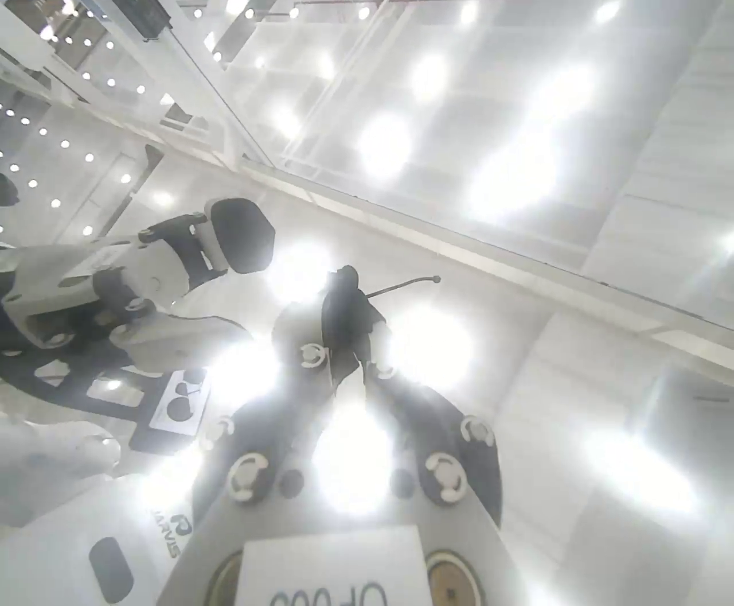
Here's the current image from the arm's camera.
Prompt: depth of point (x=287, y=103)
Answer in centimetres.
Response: 480.8 centimetres

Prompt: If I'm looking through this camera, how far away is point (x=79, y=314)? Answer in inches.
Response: 4.8 inches

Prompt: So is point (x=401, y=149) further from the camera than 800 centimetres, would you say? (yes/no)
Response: no

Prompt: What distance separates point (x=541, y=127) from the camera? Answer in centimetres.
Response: 370.8 centimetres

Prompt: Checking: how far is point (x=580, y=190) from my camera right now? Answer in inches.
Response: 140.8 inches

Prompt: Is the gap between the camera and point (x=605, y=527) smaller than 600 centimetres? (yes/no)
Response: yes

